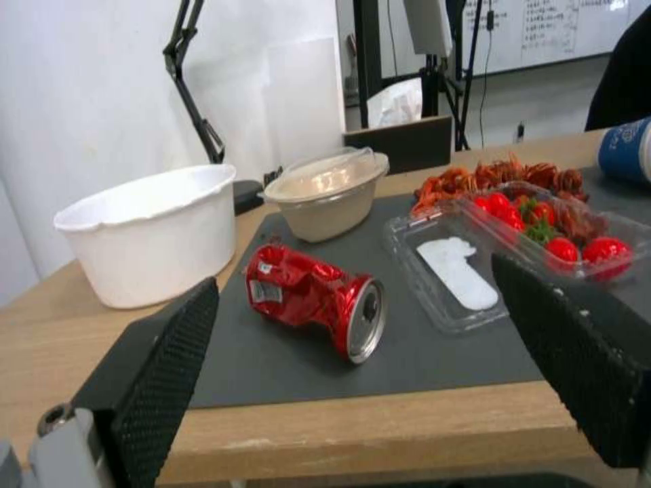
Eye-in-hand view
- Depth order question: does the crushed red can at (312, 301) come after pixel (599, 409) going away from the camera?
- Yes.
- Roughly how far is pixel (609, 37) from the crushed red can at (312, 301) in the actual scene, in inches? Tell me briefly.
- Between pixel (609, 37) and the crushed red can at (312, 301), the distance is 121.8 in.
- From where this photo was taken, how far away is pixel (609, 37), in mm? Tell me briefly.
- The distance between the lens and pixel (609, 37) is 2313 mm.
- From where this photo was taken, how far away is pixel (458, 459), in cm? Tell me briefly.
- From the lens, pixel (458, 459) is about 19.5 cm away.
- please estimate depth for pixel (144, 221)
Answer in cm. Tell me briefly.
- Pixel (144, 221) lies at roughly 35.0 cm from the camera.
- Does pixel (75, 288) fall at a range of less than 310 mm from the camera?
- No.
